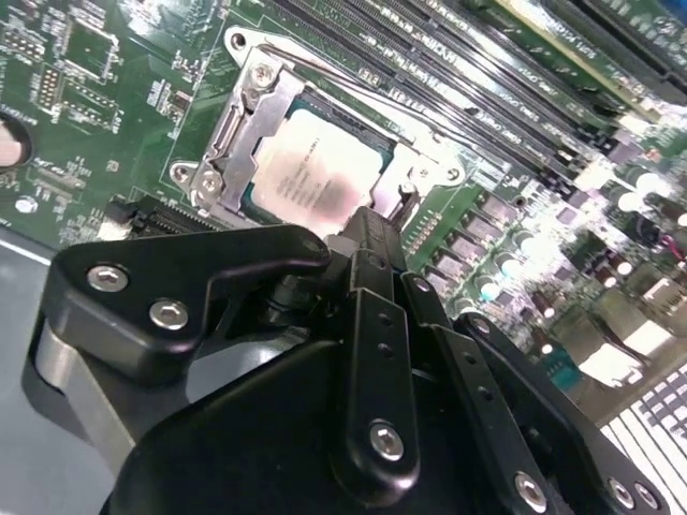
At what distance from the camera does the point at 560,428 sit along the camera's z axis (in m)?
0.095

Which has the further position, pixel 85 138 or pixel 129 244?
pixel 85 138

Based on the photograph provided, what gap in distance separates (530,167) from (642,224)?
0.053 meters

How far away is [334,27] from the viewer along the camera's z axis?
14.6 cm

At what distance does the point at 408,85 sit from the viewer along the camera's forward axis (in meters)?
0.155

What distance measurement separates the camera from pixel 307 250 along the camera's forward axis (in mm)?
111

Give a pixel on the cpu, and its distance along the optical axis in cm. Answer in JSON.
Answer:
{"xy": [312, 173], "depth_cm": 16.5}

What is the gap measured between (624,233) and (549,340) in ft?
0.196

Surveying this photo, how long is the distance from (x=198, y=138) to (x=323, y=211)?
57 mm

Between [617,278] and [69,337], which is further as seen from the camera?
[617,278]

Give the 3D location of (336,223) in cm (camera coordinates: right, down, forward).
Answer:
(-0.2, -1.3, 17.5)

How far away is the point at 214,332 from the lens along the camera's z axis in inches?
3.74

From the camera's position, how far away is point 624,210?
0.171 metres

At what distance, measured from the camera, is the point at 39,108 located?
16.1 centimetres

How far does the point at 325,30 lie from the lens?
5.78 inches

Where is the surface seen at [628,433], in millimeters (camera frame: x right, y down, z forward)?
(123, 77, 180)

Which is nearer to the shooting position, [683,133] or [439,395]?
[439,395]

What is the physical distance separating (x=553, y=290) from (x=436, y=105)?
10.6 cm
